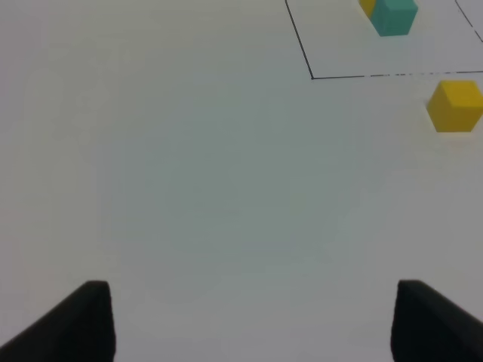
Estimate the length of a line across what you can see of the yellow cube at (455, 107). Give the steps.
Real size: about 5.3 cm
Edges: (455, 81), (455, 131)
Apparent size = 131 - 81 = 50 px
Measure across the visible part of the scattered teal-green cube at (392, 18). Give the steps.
Real size: about 5.4 cm
Edges: (370, 18), (413, 18)
Apparent size = 413 - 370 = 43 px
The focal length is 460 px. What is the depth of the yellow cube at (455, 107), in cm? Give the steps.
Distance from the camera = focal length * real size / apparent size = 460 * 5.3 / 50 = 48.8 cm
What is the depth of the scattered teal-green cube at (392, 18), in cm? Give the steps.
Distance from the camera = focal length * real size / apparent size = 460 * 5.4 / 43 = 57.8 cm
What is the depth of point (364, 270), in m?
0.386
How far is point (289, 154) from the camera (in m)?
0.459
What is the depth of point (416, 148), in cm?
47.6
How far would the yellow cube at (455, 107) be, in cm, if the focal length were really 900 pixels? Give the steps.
Distance from the camera = focal length * real size / apparent size = 900 * 5.3 / 50 = 95.4 cm
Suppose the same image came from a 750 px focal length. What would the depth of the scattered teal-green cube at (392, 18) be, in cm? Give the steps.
Distance from the camera = focal length * real size / apparent size = 750 * 5.4 / 43 = 94.2 cm
